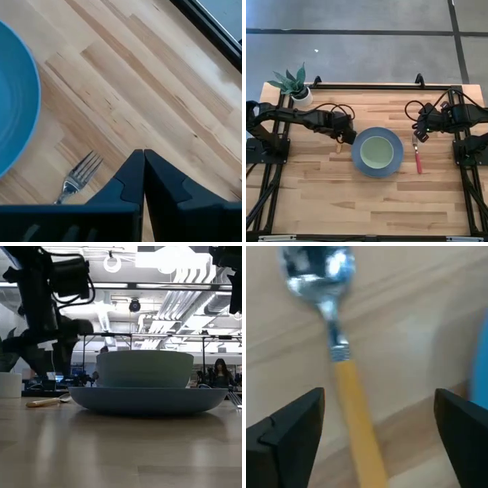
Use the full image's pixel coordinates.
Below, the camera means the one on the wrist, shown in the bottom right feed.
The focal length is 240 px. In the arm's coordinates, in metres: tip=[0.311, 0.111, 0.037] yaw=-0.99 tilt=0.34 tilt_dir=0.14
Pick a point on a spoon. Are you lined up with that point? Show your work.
Spoon: pixel (335, 351)
Where the gripper would land: (366, 383)
Gap right in the picture ≈ -0.021 m
Gap up in the picture ≈ 0.022 m
Picture right, in the arm's axes = (cos(yaw), sin(yaw)) = (cos(-0.99), sin(-0.99)) = (0.549, -0.836)
Picture up, in the arm's axes = (-sin(yaw), cos(yaw)) = (0.836, 0.549)
Move = gap right · picture right + gap up · picture up = -0.021 · (0.549, -0.836) + 0.022 · (0.836, 0.549) = (0.007, 0.030) m
Target = tip + move = (0.311, 0.111) + (0.007, 0.030) = (0.318, 0.141) m
Distance to move = √(0.007² + 0.030²) = 0.031 m
Lined up (within 0.02 m)? 0.031 ≥ 0.02, so no
